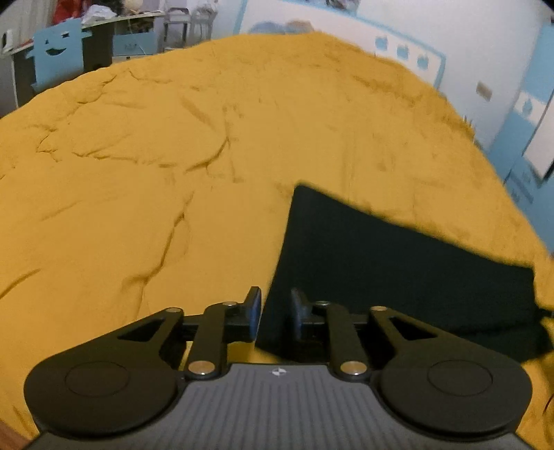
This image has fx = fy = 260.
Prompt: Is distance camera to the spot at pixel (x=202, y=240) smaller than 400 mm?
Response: Yes.

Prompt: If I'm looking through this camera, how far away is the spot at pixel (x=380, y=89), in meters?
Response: 1.036 m.

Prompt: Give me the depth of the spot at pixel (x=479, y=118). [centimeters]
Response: 147.4 cm.

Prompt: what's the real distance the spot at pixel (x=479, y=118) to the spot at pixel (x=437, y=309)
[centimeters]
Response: 220.0 cm.

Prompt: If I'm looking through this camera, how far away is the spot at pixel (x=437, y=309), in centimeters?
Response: 20.5 cm.

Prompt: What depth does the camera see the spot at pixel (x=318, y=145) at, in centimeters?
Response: 45.5 cm.

